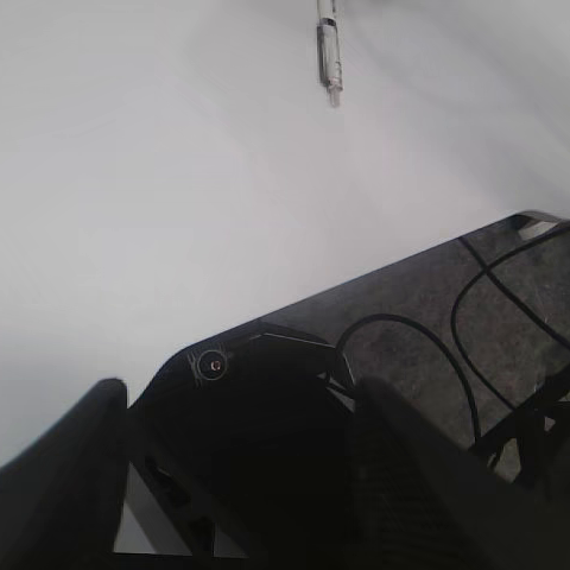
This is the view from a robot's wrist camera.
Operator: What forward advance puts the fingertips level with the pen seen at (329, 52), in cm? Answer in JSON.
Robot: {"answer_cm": 35.1}
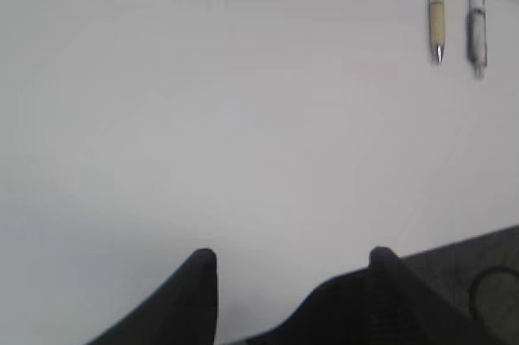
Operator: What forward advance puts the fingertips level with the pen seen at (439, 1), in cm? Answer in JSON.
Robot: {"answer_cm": 29.7}
